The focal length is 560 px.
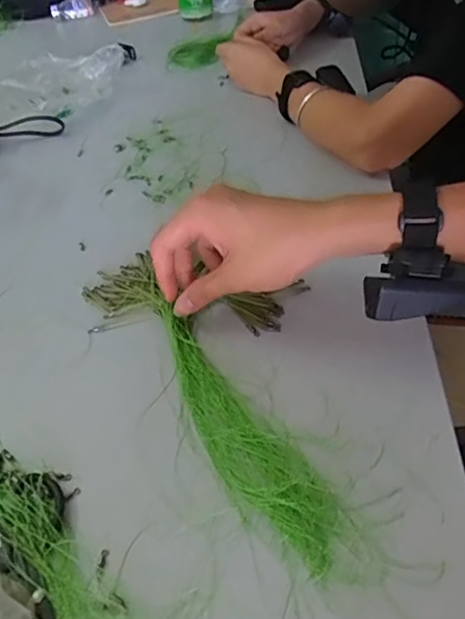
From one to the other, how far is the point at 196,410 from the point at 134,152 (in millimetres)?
408

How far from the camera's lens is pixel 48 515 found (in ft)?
1.135

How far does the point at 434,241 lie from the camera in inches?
14.28

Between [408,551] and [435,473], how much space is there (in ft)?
0.171

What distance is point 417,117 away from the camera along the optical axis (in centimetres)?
53.3

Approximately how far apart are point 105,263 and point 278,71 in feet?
1.250

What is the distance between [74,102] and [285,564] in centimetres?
68.8

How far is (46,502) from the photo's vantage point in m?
0.352

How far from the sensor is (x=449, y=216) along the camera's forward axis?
352mm

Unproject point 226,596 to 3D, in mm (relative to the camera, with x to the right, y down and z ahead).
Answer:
(-3, 155, 310)

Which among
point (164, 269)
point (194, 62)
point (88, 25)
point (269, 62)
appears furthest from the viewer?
point (88, 25)

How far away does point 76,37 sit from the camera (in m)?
1.108

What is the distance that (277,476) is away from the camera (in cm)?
35.2

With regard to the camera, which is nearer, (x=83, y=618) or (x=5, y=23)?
(x=83, y=618)

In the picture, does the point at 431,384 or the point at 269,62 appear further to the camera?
the point at 269,62

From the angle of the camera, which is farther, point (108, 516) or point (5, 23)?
point (5, 23)

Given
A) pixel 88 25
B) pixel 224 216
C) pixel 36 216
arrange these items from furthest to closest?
1. pixel 88 25
2. pixel 36 216
3. pixel 224 216

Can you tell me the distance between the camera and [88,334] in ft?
1.529

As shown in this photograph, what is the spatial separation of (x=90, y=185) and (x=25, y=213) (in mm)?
82

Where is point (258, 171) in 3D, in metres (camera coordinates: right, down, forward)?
(0.033, -0.174, 0.690)

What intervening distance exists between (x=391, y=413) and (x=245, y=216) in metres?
0.169

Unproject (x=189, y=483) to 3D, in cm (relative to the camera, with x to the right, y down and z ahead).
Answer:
(-2.8, 11.0, 36.0)

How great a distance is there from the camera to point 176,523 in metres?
0.343
